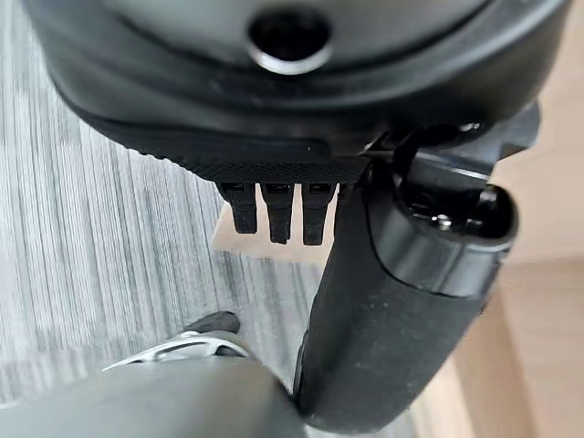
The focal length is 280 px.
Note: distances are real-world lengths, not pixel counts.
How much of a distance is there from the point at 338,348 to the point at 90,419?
0.058 metres

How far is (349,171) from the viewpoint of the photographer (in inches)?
3.03

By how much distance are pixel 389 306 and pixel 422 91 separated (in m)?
0.042

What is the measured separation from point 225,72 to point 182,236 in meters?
0.537

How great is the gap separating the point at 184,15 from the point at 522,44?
50 millimetres

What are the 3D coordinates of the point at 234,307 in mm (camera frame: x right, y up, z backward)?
(-136, -151, -541)

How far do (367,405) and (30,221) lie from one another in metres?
0.617

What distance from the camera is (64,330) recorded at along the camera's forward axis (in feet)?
1.489

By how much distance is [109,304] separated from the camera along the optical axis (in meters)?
0.480

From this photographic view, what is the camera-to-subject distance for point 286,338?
0.562m

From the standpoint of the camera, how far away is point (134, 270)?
499 millimetres

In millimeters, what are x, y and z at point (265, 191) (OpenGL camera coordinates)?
(-17, 16, -118)

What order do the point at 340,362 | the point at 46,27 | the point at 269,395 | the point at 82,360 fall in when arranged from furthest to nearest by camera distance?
the point at 82,360 → the point at 269,395 → the point at 340,362 → the point at 46,27

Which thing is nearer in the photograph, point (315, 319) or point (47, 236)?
point (315, 319)

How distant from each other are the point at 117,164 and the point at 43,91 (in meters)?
0.181

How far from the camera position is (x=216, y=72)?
1.79 inches

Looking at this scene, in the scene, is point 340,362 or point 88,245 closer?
point 340,362

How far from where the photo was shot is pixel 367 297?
0.062 metres

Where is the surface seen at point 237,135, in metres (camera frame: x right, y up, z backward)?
(-0.013, 0.018, -0.054)

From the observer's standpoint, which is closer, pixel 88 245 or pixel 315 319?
pixel 315 319

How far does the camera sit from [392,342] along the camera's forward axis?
66mm

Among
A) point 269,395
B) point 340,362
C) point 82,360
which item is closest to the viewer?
point 340,362

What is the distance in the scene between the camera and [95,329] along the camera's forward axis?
46.8 centimetres
